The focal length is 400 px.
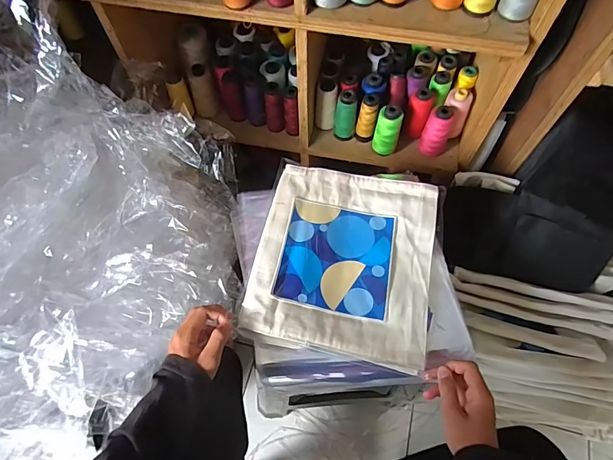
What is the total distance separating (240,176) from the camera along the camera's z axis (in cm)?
119.3

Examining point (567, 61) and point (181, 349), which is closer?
point (181, 349)

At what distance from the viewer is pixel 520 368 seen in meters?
0.728

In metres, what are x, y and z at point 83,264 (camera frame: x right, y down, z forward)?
(-0.342, 0.053, 0.614)

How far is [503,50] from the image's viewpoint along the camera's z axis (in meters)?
0.581

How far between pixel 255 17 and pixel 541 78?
1.701ft

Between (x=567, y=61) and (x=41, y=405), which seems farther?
(x=567, y=61)

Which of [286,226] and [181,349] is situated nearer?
[181,349]

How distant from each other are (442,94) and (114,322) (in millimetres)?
738

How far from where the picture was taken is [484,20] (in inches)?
22.89

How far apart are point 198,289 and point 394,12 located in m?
0.522

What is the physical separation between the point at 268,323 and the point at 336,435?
1.869 ft

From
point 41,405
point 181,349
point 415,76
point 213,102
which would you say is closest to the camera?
point 181,349

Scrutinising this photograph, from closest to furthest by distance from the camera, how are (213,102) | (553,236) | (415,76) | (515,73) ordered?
(515,73) < (553,236) < (415,76) < (213,102)

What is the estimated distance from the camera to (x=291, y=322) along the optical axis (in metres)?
0.514

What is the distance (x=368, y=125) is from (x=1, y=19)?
0.617 metres

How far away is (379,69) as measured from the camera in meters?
0.837

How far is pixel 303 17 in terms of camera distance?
598 mm

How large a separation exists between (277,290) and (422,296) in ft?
0.653

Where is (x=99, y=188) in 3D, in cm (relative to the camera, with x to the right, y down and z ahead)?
(-31.5, -6.2, 60.9)

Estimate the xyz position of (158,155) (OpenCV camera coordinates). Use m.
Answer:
(-0.257, -0.130, 0.696)

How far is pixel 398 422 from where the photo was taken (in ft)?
3.075

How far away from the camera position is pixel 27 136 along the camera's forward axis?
55.8 centimetres
